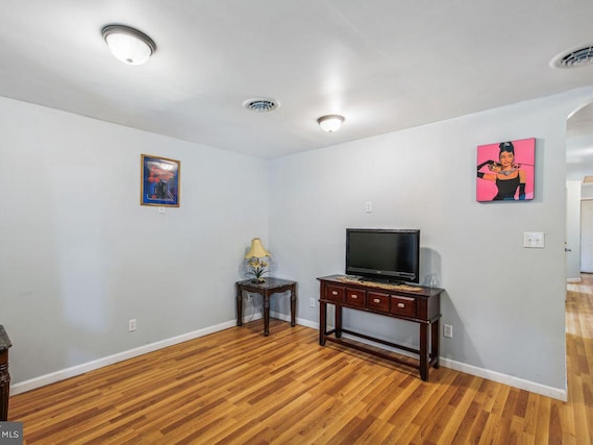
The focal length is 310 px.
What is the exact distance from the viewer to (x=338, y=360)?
3097mm

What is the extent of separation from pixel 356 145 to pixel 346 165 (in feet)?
0.83

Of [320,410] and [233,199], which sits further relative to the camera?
[233,199]

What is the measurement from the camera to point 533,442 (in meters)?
1.95

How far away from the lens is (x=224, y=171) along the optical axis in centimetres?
400

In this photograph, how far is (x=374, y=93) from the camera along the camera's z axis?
7.70 feet

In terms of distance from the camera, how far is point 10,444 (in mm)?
1775

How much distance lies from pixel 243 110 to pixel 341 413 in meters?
2.49

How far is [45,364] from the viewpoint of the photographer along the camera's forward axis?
8.25 feet

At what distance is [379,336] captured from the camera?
3.42 m

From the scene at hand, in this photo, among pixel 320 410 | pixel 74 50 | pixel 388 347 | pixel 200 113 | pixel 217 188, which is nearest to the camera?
pixel 74 50

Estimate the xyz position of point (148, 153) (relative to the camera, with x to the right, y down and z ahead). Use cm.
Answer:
(-157, -73, 323)

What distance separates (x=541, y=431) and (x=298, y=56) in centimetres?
279

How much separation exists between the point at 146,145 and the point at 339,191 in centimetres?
221

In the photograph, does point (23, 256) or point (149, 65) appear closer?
point (149, 65)

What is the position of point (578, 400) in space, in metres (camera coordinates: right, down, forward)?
(2.11, 1.33, 2.42)

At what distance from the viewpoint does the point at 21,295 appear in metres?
2.41

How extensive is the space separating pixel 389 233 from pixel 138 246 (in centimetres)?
254

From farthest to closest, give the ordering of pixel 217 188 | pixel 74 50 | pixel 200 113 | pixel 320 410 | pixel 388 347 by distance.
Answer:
pixel 217 188 → pixel 388 347 → pixel 200 113 → pixel 320 410 → pixel 74 50

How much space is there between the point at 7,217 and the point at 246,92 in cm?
210

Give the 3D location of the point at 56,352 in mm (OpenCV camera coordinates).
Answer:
(-2044, 1110, 2575)

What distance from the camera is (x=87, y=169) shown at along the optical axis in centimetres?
277

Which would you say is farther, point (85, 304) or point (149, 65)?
point (85, 304)
